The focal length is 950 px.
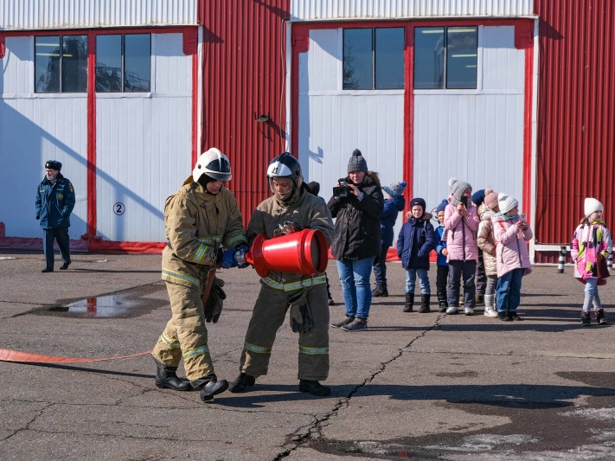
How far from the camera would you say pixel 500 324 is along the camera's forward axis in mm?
10653

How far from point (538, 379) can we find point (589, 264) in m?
3.29

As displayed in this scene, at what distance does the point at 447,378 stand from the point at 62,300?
243 inches

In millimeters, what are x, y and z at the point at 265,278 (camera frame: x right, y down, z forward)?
(-322, 368, 7248)

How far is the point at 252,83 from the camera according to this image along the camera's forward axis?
1901 centimetres

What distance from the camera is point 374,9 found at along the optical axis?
1843cm

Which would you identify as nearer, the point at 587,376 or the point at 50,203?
the point at 587,376

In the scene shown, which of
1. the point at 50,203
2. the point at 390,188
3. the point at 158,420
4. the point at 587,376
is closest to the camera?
the point at 158,420

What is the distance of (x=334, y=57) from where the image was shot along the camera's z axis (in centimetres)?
1870

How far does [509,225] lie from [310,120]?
8524mm

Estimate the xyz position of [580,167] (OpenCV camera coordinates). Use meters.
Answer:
(5.08, -1.17, 17.69)

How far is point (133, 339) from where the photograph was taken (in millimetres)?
9485

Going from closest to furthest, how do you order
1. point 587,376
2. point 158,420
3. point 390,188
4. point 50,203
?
point 158,420, point 587,376, point 390,188, point 50,203

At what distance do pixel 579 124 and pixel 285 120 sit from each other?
5621mm

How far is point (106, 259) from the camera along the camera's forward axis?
18348 mm

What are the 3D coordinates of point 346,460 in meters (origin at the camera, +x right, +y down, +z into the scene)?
(0.22, 1.30, 5.38)

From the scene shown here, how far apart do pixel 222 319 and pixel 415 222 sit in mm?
2638

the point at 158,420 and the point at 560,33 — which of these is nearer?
the point at 158,420

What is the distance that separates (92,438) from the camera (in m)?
5.79

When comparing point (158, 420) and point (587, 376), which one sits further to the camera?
point (587, 376)

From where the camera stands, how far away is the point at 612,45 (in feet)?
57.3

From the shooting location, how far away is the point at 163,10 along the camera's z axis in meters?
19.3

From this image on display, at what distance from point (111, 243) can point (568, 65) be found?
979 centimetres
